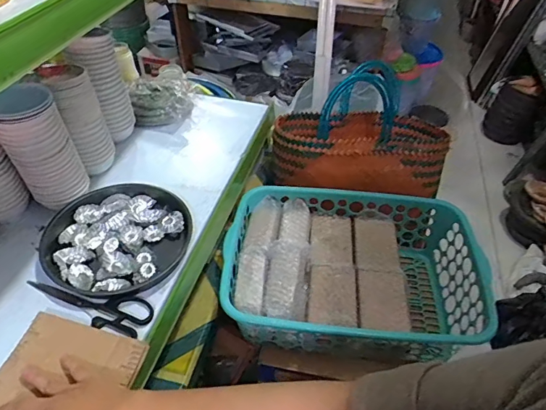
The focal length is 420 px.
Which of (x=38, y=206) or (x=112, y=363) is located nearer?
(x=112, y=363)

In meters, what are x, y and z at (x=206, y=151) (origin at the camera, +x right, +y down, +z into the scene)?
(-0.137, -0.110, 0.868)

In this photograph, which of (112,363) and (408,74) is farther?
(408,74)

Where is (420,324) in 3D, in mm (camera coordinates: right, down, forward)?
(287, 233, 817)

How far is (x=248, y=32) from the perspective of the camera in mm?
2426

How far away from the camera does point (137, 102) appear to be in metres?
0.884

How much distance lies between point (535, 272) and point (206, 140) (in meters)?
1.722

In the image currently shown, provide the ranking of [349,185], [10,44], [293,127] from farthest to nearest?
[293,127]
[349,185]
[10,44]

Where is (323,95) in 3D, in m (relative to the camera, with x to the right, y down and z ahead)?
(0.128, -0.278, 1.070)

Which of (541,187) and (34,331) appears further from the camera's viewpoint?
(541,187)

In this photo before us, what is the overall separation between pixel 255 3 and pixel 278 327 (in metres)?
2.057

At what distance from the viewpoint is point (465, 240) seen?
0.790 metres

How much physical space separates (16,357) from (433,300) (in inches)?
28.44

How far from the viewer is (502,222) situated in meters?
2.117

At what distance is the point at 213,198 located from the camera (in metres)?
0.757

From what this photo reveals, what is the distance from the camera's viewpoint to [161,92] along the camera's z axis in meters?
0.889

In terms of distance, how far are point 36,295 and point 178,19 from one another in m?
2.222

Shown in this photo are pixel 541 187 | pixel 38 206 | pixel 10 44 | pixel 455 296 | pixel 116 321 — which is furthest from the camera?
pixel 541 187

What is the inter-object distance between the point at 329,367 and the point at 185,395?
1.242 ft

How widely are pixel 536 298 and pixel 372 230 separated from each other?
3.499ft

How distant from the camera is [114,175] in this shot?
2.578 feet

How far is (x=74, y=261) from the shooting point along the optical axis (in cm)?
62.6

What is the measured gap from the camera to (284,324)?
0.662 metres
